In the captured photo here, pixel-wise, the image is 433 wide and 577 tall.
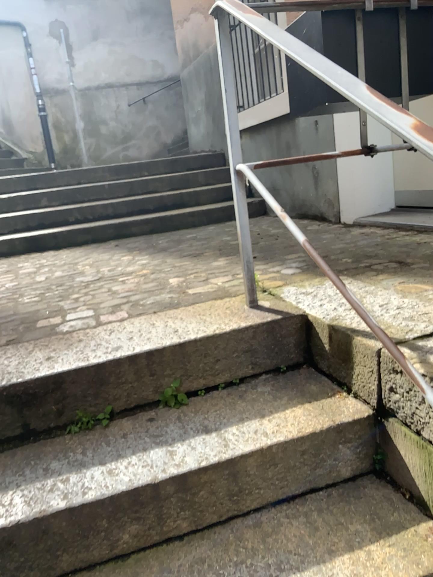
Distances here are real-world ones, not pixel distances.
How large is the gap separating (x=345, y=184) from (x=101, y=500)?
2.58 metres

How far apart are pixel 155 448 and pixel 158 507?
0.14m

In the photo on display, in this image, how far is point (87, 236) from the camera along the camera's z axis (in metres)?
3.86

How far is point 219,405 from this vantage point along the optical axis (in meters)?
1.33

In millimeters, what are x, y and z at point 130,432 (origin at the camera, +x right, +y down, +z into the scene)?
(-219, 389, 1250)

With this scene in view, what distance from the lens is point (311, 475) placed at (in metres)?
1.20

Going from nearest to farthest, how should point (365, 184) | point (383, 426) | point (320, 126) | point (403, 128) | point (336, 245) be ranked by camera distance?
point (403, 128) → point (383, 426) → point (336, 245) → point (365, 184) → point (320, 126)

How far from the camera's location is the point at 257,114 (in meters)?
4.03

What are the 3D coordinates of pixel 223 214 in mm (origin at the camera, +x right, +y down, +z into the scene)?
(67, -586, 4164)

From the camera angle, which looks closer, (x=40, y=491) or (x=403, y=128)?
(x=403, y=128)

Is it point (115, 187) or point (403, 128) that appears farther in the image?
point (115, 187)

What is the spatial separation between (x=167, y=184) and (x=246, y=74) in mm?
1247

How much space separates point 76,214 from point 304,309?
3099 millimetres

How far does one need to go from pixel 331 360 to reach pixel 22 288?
5.26 ft

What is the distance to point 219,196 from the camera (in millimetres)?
4445

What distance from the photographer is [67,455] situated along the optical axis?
1.18m

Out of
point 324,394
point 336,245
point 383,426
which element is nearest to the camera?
point 383,426

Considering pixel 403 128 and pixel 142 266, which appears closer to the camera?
pixel 403 128

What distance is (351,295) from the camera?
4.82 feet

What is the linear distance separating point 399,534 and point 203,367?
633 mm

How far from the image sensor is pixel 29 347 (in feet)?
4.79

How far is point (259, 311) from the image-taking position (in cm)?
150

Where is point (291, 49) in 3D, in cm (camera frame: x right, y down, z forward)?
(16, -50, 104)
